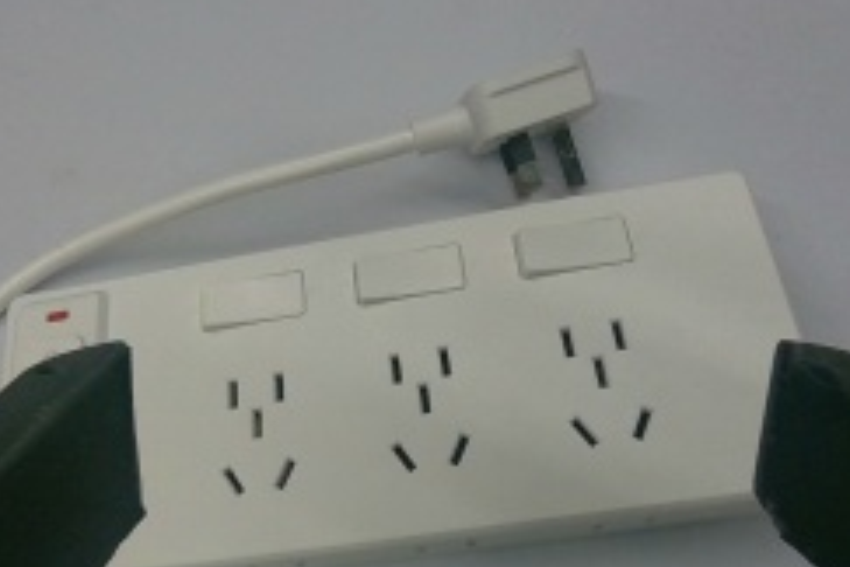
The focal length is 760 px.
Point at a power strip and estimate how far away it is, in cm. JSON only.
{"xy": [477, 379], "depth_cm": 19.1}
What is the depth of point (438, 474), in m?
0.18
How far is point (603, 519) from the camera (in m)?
0.18
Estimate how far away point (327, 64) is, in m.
0.27
